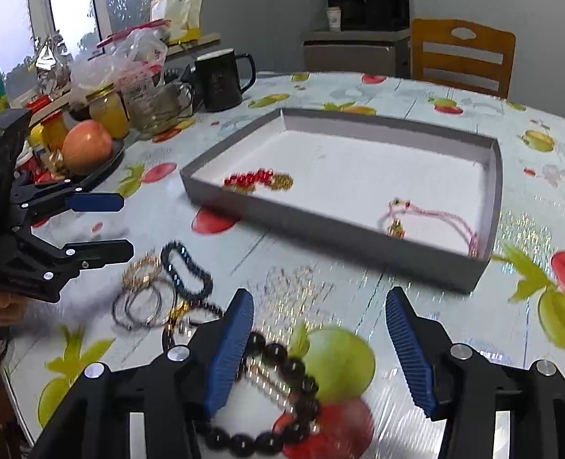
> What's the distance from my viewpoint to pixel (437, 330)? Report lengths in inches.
3.3
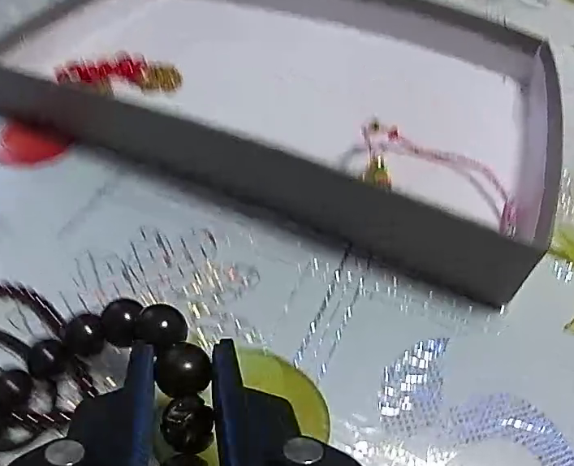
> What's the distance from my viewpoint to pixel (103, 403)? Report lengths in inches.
3.5
